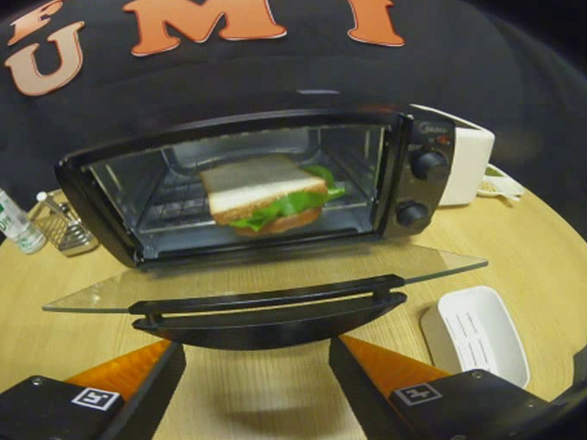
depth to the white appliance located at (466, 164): 36.0 cm
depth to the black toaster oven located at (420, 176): 25.5 cm
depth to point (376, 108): 22.6 cm
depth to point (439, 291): 28.8 cm
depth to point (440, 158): 24.1 cm
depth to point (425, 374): 9.0 cm
